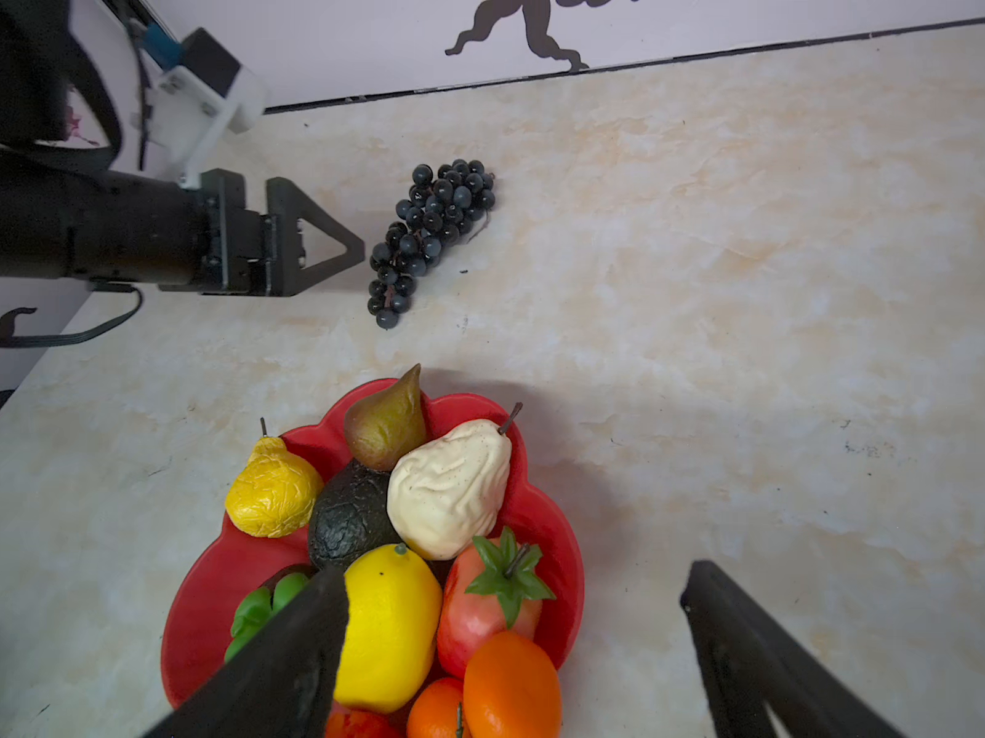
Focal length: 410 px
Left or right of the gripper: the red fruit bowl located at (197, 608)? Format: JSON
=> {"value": "left"}
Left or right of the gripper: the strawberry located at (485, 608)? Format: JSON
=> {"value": "left"}
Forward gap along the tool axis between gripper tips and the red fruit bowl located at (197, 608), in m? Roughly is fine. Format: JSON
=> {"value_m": 0.10}
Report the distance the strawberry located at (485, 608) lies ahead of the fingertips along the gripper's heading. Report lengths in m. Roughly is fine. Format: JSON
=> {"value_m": 0.07}
